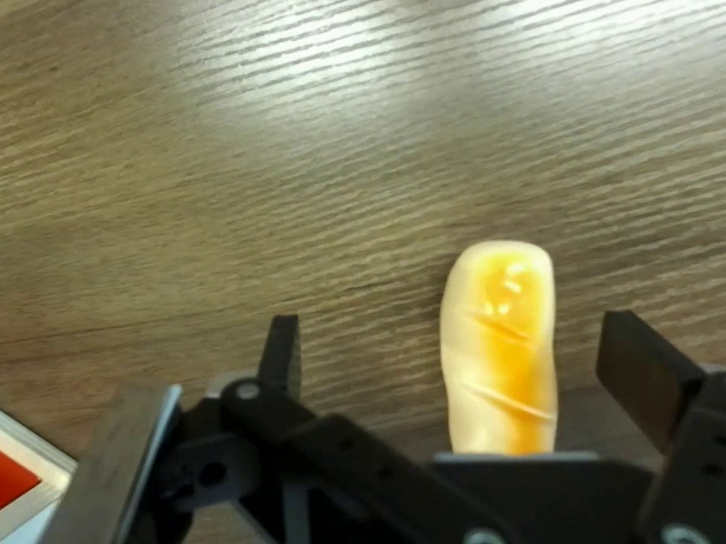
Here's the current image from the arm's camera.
Relative to the spot at pixel <229, 462>, how far back does the spot at pixel <566, 144> sit? Use centimetres. Just the number. Answer: 5.9
How far away does the spot at pixel <96, 196> sit from the point where this was shot? Use centimetres. Just the number. Answer: 20.5
Camera distance of the spot at pixel <541, 239>? Use centimetres. Just the number. Answer: 17.7
